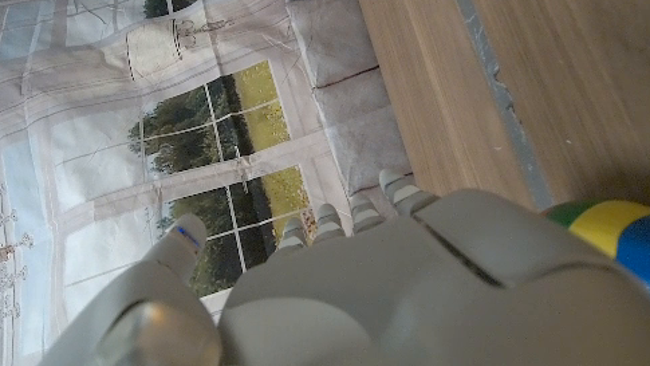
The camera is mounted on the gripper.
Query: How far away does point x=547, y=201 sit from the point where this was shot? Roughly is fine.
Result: It's 9 in away.
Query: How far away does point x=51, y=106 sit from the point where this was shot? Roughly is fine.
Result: It's 19 in away.
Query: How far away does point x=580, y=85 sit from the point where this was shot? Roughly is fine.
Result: It's 7 in away.
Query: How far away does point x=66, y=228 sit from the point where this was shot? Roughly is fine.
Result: It's 17 in away.
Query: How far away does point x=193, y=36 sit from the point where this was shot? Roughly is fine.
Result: It's 21 in away.
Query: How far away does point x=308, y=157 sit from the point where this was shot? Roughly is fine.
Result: It's 20 in away.
